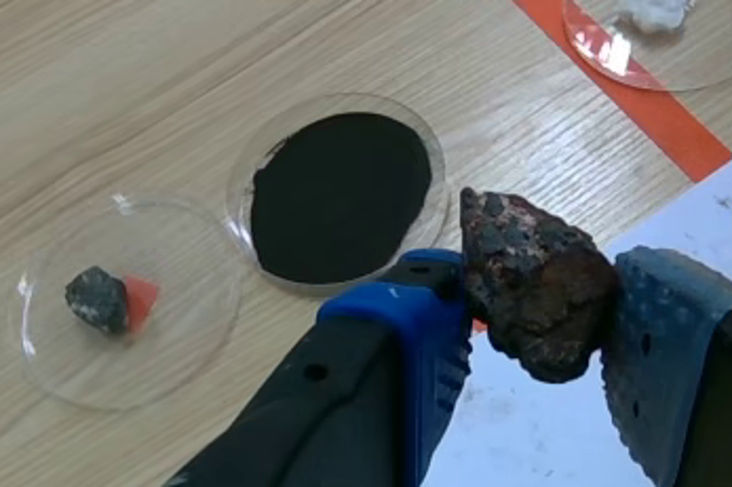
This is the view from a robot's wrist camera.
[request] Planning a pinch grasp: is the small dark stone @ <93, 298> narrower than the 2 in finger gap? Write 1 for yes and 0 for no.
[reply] 1
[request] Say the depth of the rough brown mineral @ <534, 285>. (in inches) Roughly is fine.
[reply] Around 5 in.
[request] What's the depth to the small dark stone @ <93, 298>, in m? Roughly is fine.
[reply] The small dark stone @ <93, 298> sits about 0.30 m away.
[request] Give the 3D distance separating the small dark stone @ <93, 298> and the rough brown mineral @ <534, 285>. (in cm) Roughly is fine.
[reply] That's roughly 22 cm.
